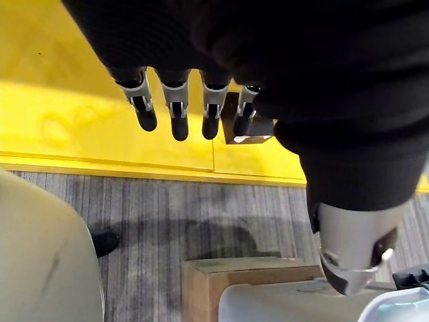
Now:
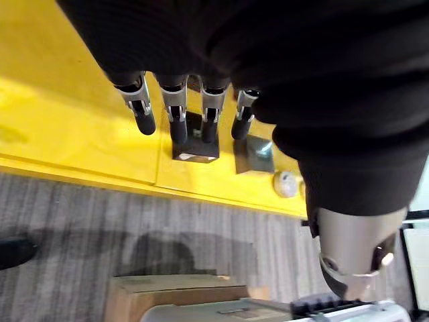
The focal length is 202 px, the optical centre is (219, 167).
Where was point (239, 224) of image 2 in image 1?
[297, 205]
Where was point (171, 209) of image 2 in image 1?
[226, 195]
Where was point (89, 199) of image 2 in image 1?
[153, 192]
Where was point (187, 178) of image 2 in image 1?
[243, 161]
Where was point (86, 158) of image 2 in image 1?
[149, 152]
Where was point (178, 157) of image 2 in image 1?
[233, 141]
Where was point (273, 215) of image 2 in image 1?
hidden
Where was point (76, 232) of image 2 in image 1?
[148, 223]
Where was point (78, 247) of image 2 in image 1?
[151, 236]
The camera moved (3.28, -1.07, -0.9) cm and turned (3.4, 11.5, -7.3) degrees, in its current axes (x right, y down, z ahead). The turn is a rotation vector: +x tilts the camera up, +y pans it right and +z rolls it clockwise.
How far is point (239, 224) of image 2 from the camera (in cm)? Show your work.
In image 1: (297, 205)
Lens distortion: small
With the camera's turn undone = (297, 205) rotated by (-3.4, -11.5, 7.3) degrees = (248, 222)
Parallax in x = 248 - 239 = 9 px, too small to triangulate
Estimated depth ≈ 74.5 cm
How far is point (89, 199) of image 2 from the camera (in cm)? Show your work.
In image 1: (153, 192)
Lens distortion: small
With the camera's turn undone = (153, 192) rotated by (-3.4, -11.5, 7.3) degrees = (100, 195)
Parallax in x = 100 - 89 = 11 px
Pixels from centre = 100 - 219 = -119 px
Depth = (focal length × move right - pixels from centre × move ahead) / parallax = (202 × 3.28 - (-119) × (-0.9)) / 11 = (662.56 - 107.1) / 11 = 555.46 / 11 = 50.5 cm
